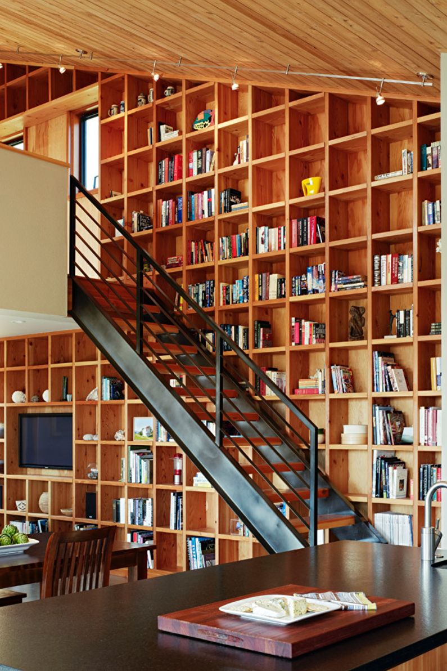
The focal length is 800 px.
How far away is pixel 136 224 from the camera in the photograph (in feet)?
25.6

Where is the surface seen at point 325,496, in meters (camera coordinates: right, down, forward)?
(0.72, 1.13, 5.61)

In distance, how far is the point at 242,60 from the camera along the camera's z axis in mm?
6008

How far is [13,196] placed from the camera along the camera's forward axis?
5891mm

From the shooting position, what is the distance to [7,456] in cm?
905

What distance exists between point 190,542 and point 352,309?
2.51 m

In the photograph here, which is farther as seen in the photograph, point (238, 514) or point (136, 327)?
point (136, 327)

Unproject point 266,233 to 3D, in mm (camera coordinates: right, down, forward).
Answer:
(366, -862, 6730)

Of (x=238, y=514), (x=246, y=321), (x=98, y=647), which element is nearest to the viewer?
(x=98, y=647)

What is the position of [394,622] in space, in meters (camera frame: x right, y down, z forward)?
(0.40, 0.67, 1.87)

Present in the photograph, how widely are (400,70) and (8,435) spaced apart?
6.06 metres

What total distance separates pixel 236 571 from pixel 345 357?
3936mm

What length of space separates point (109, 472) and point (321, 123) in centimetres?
388

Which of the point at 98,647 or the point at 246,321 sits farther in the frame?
the point at 246,321

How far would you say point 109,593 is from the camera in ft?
7.32

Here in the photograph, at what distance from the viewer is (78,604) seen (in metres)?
2.09

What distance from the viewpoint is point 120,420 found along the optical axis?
26.3 ft

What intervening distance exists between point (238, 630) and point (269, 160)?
5477 mm

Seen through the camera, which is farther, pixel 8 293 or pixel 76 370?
pixel 76 370

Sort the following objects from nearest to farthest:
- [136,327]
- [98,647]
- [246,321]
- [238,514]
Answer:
[98,647], [238,514], [136,327], [246,321]

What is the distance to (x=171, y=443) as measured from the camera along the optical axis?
23.6ft

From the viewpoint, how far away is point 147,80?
814 cm

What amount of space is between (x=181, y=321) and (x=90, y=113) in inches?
117
